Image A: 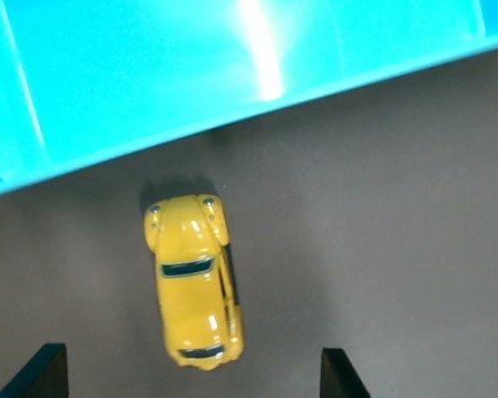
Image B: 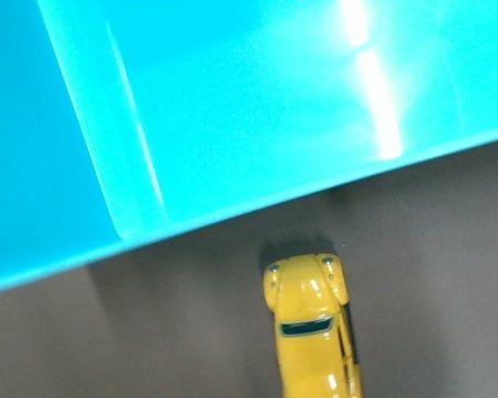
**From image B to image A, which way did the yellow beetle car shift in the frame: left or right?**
Left.

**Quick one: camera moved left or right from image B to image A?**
Right.

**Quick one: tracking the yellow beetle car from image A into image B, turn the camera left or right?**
Right.

